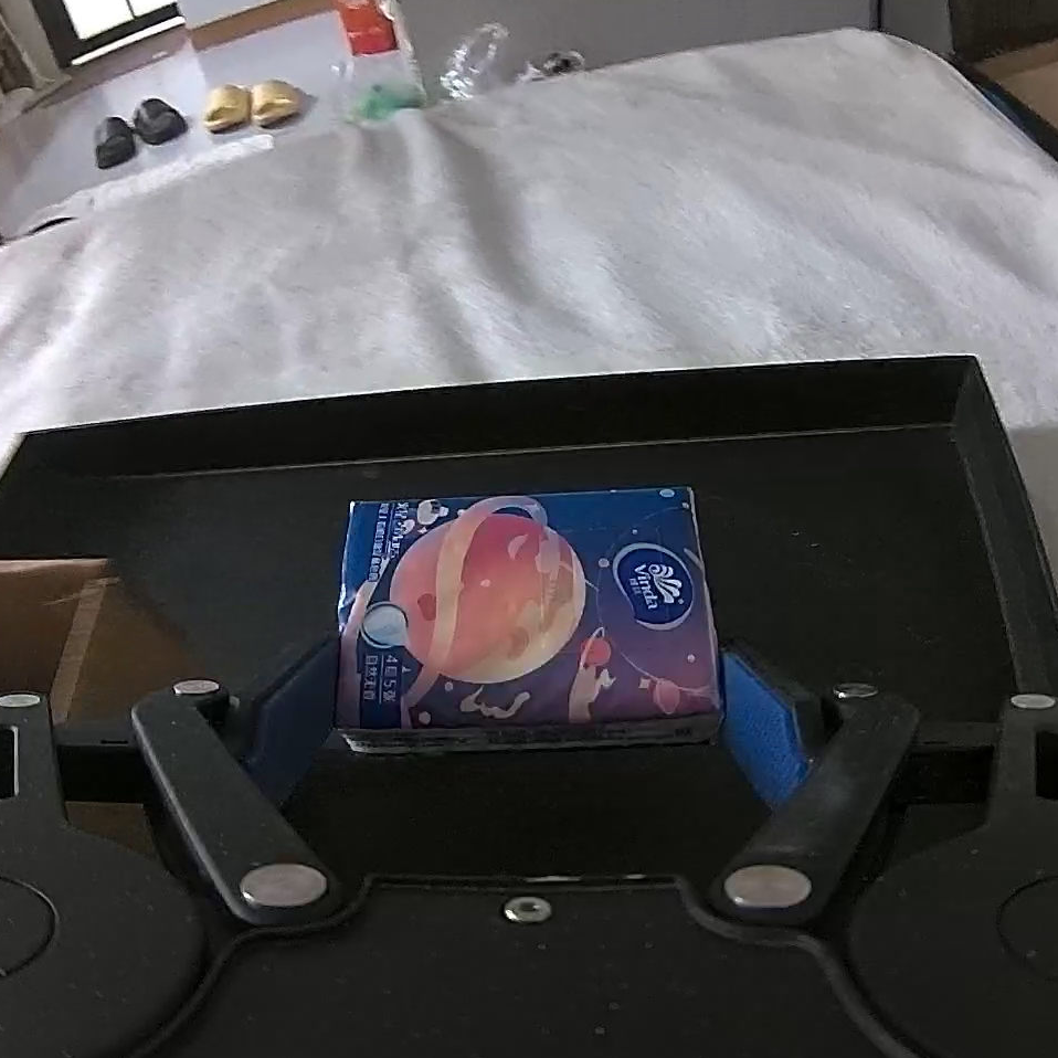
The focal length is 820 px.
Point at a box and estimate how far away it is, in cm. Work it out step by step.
Location: (503, 616)
Endpoints: (340, 626), (710, 612)
Size in the image = sqrt((710 - 340)^2 + (626 - 612)^2) = 370 px
Actual size: about 5.7 cm
Depth = focal length * actual size / size in the image = 820 * 5.7 / 370 = 12.6 cm
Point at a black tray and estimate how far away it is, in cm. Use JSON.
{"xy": [870, 541], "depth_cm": 23.9}
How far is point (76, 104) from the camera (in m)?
2.197
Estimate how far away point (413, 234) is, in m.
0.421
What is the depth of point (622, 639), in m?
0.120
